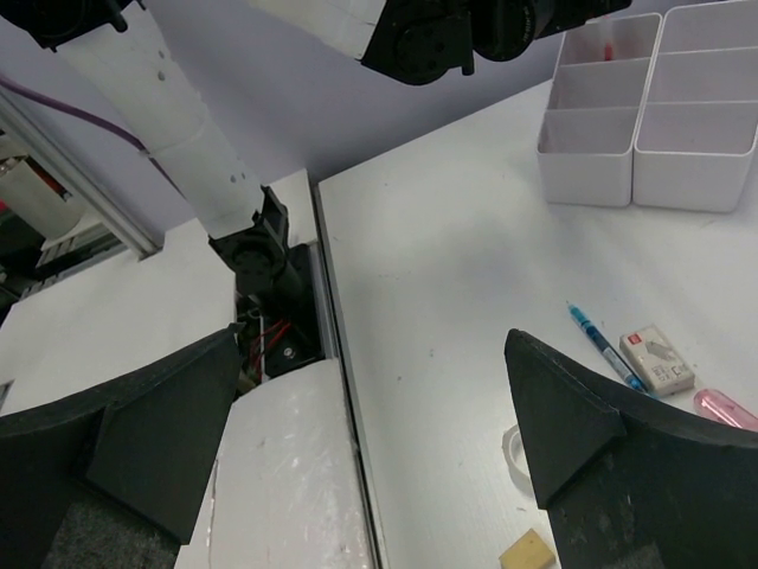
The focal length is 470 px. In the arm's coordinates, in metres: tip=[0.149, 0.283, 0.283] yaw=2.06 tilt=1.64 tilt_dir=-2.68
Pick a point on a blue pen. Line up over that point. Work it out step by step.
Blue pen: at (611, 356)
Where the gripper would land: (504, 552)
Error right in the picture ≈ 0.114 m
Error up in the picture ≈ 0.137 m
Picture right, in the arm's axes = (cos(yaw), sin(yaw)) = (cos(2.06), sin(2.06)) = (-0.470, 0.883)
Picture up, in the arm's axes = (-sin(yaw), cos(yaw)) = (-0.883, -0.470)
Move = error right × picture right + error up × picture up = 0.114 × (-0.470, 0.883) + 0.137 × (-0.883, -0.470) = (-0.175, 0.036) m
New position = tip + move = (0.149, 0.283) + (-0.175, 0.036) = (-0.026, 0.319) m
Length of the move = √((-0.175)² + 0.036²) = 0.179 m
Lined up before moving (within 0.02 m)? 0.179 ≥ 0.02, so no
